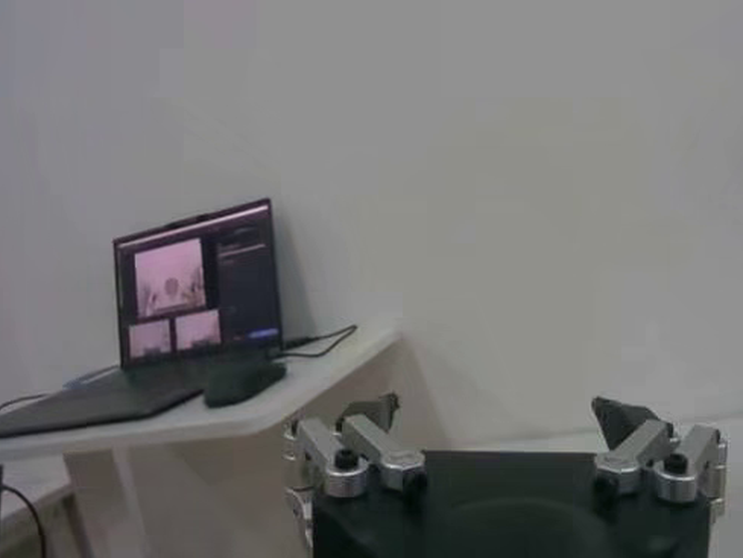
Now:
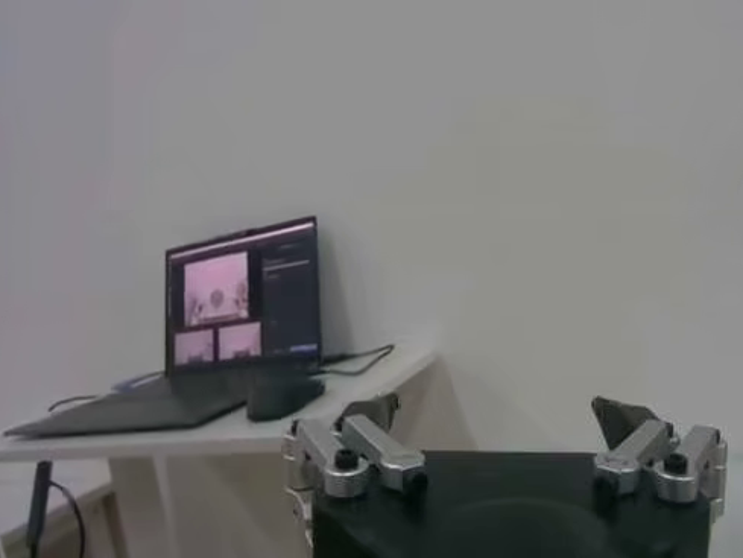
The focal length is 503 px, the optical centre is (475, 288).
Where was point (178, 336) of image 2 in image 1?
[132, 328]
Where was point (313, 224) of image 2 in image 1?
[268, 206]
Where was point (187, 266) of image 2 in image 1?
[137, 255]
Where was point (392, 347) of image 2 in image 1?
[355, 328]
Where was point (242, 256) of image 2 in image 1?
[195, 242]
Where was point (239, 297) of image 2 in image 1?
[194, 285]
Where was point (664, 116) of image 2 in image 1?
[615, 85]
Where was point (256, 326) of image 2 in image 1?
[214, 313]
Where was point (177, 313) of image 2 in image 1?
[129, 305]
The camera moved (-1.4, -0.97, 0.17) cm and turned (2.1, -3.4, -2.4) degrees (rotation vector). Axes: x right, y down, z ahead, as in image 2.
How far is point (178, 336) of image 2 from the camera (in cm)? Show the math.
Match in image 1: (132, 328)
Lens distortion: small
With the camera's turn undone = (132, 328) rotated by (-2.1, 3.4, 2.4) degrees = (171, 331)
Shift in x = 171 − 178 = -7 px, too small to triangulate
Estimated depth ≈ 95.6 cm
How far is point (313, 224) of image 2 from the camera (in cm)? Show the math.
Match in image 1: (268, 206)
Lens distortion: small
With the camera's turn undone = (268, 206) rotated by (-2.1, 3.4, 2.4) degrees = (306, 219)
Shift in x = 306 − 313 = -7 px, too small to triangulate
Estimated depth ≈ 86.8 cm
